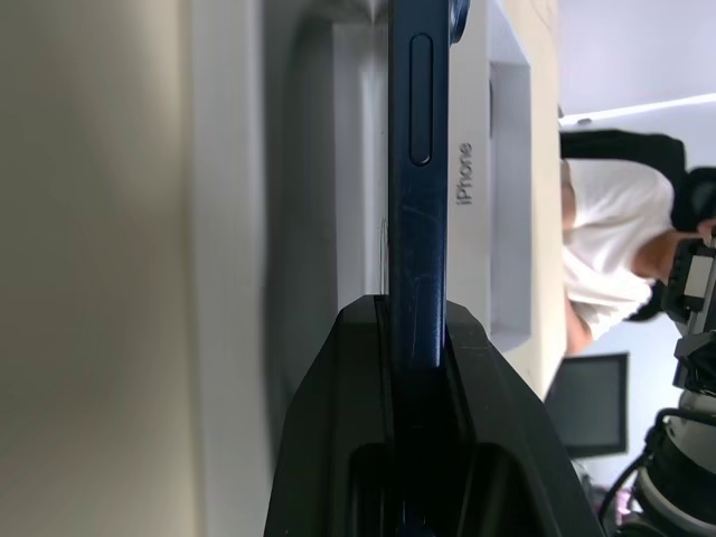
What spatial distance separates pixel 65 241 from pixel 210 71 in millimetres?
47

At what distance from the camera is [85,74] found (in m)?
0.07

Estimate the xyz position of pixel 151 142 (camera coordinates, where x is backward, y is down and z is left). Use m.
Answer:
(-0.084, -0.025, 0.040)

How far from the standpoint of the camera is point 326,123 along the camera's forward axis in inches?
5.10

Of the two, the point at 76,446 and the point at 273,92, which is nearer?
the point at 76,446

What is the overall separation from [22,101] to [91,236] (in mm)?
23

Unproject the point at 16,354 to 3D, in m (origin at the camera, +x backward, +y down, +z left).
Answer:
(-0.066, 0.013, 0.053)

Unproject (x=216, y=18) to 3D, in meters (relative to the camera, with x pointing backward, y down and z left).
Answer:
(-0.093, -0.054, 0.030)

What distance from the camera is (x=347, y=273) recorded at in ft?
0.47

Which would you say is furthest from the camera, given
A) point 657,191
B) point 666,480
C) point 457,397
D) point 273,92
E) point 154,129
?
point 657,191

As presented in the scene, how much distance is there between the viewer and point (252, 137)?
0.336 feet

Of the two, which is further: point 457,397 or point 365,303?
point 365,303

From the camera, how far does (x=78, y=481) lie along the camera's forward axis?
75 millimetres

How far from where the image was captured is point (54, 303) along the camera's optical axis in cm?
7.1

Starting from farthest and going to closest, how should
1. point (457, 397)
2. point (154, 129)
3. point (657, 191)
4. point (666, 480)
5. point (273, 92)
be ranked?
1. point (657, 191)
2. point (666, 480)
3. point (273, 92)
4. point (154, 129)
5. point (457, 397)

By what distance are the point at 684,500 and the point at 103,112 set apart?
13.57 inches

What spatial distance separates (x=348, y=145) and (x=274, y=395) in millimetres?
79

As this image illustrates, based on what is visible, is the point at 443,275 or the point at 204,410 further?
the point at 204,410

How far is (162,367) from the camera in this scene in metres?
0.09

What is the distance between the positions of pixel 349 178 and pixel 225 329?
6.6 centimetres

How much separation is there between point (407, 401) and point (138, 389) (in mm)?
52

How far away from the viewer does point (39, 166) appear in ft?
0.22

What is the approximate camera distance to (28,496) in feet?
0.23
